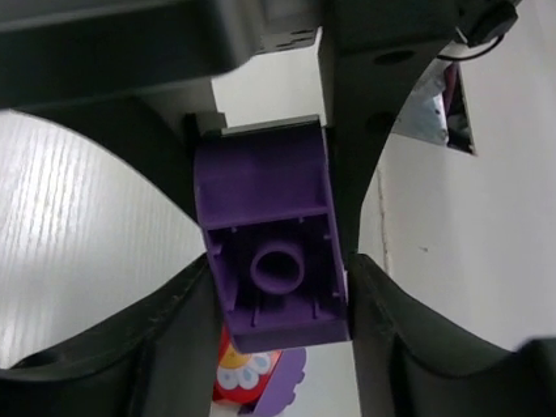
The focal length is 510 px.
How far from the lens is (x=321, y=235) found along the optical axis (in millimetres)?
130

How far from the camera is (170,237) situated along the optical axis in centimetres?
38.8

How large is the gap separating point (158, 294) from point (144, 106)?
0.040m

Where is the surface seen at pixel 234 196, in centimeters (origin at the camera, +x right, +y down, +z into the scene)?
(-1.0, -0.3, 12.3)

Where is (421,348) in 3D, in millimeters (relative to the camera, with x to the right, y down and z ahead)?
(22, 21, 77)

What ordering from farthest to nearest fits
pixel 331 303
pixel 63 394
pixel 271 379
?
pixel 271 379
pixel 331 303
pixel 63 394

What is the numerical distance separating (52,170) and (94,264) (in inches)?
2.94

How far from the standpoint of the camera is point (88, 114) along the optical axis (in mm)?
108

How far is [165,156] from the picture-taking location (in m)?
0.130

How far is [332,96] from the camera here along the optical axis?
0.369 ft

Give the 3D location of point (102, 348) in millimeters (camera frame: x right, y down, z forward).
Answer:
(-27, 22, 82)

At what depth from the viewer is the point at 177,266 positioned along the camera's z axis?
1.254 feet

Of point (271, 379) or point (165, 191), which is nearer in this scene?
point (165, 191)

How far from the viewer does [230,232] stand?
0.134 m

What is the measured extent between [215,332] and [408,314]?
54 millimetres

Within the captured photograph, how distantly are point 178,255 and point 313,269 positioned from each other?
26.2 cm

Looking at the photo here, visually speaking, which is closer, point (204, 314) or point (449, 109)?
point (204, 314)

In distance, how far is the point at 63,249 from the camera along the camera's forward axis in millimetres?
355

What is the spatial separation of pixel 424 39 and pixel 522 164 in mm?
565

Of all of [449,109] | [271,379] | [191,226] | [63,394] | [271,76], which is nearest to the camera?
[63,394]

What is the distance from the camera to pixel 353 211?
16.0cm

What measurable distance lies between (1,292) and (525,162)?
545mm

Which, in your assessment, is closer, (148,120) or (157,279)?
(148,120)
